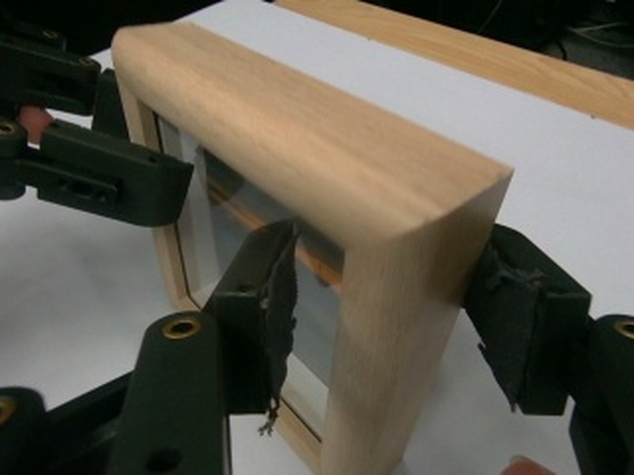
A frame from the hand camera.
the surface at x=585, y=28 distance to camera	1561mm
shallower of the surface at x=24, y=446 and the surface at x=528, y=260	the surface at x=24, y=446
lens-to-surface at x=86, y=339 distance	207mm
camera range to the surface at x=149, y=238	246mm
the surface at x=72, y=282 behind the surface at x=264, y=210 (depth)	129mm
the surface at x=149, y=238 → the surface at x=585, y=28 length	1891mm
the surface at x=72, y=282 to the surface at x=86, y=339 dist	40mm
